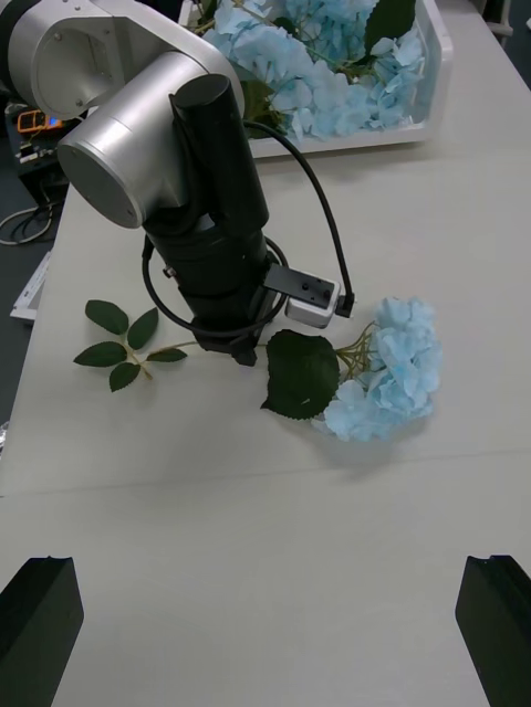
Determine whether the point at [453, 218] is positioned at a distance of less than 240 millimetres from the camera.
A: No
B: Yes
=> A
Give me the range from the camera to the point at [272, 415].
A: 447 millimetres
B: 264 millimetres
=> A
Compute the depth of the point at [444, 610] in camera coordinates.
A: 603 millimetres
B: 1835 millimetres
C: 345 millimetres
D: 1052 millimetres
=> C
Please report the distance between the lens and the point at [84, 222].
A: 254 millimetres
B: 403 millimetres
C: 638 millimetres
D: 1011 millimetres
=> C
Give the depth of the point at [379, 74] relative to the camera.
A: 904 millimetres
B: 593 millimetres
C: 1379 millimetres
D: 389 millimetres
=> B
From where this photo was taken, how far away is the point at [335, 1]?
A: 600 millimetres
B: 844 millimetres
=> A
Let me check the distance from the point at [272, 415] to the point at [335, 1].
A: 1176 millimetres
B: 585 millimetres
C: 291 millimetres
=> B
